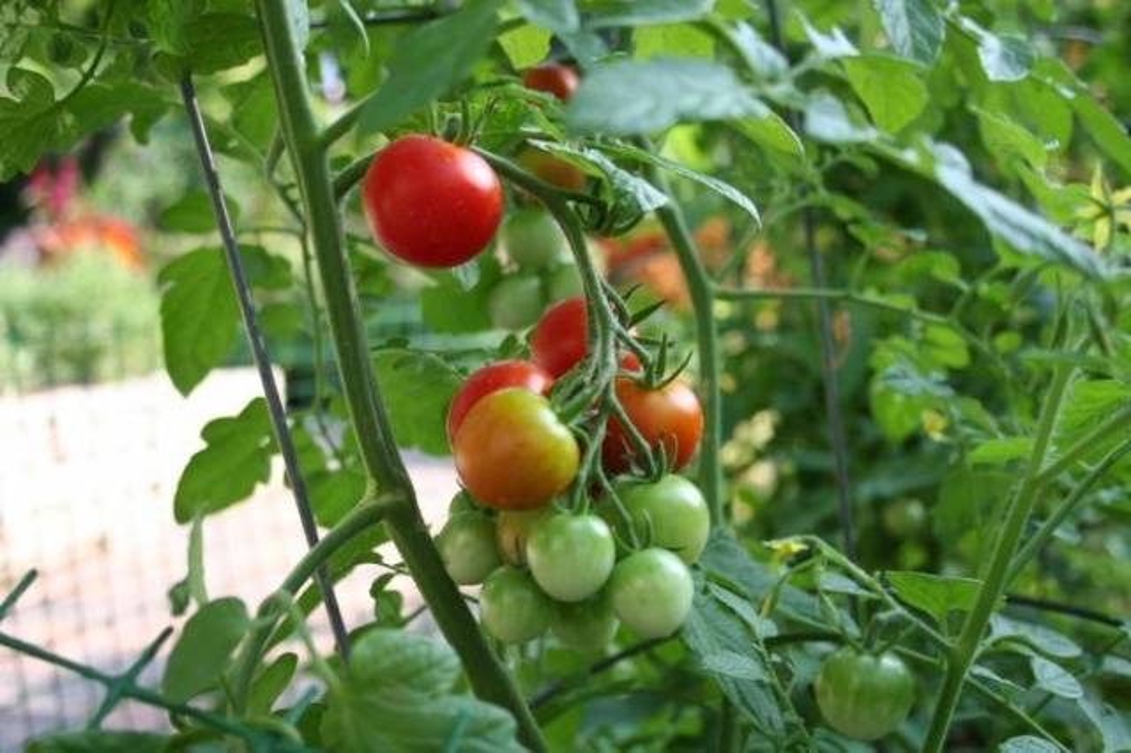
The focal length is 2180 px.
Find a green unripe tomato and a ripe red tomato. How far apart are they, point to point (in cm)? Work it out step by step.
Green unripe tomato: pixel (865, 693), depth ≈ 61.1 cm
Ripe red tomato: pixel (432, 202), depth ≈ 54.1 cm
Gap across the image ≈ 17.7 cm
Depth gap = 61.1 - 54.1 = 7.0 cm
Distance = √(gap across the image² + depth gap²) = √(17.7² + 7.0²) = 19.0 cm
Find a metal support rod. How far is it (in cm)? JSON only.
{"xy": [260, 356], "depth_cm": 61.6}
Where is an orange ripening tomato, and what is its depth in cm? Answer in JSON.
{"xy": [654, 423], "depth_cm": 55.6}
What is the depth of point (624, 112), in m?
0.428
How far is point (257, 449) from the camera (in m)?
0.742
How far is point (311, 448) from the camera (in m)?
0.753
